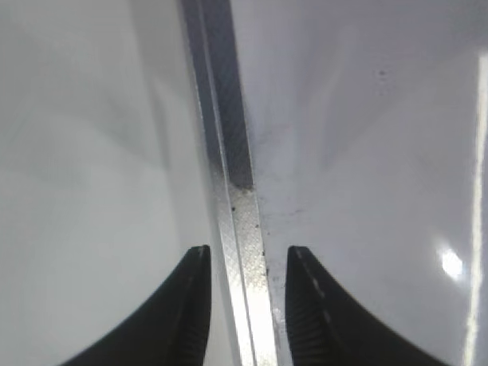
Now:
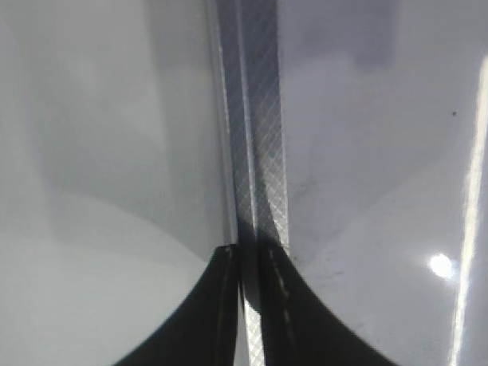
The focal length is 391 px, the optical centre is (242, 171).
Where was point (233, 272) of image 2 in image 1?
on the gripper
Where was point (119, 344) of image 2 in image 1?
[119, 273]
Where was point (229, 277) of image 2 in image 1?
on the gripper
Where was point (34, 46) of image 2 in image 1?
[48, 28]
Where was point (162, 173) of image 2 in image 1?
[148, 126]
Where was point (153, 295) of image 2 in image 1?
[145, 230]
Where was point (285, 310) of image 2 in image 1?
on the gripper
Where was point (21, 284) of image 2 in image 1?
[40, 219]
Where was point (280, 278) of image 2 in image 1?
on the gripper
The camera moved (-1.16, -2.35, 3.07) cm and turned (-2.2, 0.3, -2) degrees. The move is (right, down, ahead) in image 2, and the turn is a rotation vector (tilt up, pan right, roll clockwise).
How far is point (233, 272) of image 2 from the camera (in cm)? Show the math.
Same point in image 1: it moves with the camera, so can't triangulate
Depth by eye ≈ 9.9 cm
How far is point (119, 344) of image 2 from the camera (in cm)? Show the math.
Same point in image 1: (119, 273)
Lens distortion: small
Corrected for the turn = (119, 273) rotated by (2.2, -0.3, 2) degrees = (115, 253)
Disparity in y = 253 − 344 = -91 px
Pixels from centre = 253 − 171 = 82 px
Depth = (focal length × move down − pixels from centre × move ahead) ÷ disparity = (391 × (-2.35) − 82 × 3.07) ÷ (-91) = (-918.85 − 251.74) ÷ (-91) = -1170.59 ÷ (-91) = 12.9 cm
